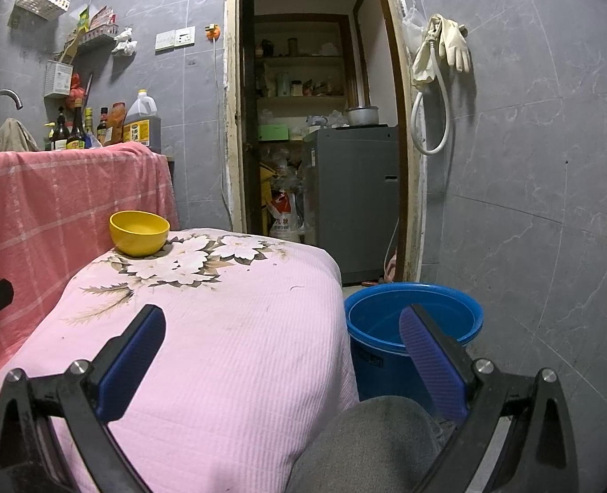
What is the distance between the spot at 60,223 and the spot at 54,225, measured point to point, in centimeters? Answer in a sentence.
In the real scene, the spot at 60,223 and the spot at 54,225 are separated by 1.6 cm, point to point.
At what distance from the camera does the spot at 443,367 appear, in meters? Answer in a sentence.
Measured from the camera, the spot at 443,367 is 0.076 m away.
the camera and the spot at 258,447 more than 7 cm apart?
yes
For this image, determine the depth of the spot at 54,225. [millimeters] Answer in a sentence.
The distance between the lens and the spot at 54,225 is 332 mm.
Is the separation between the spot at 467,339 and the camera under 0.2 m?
no
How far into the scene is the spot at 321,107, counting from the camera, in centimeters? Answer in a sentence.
The spot at 321,107 lies at roughly 210.5 cm from the camera.
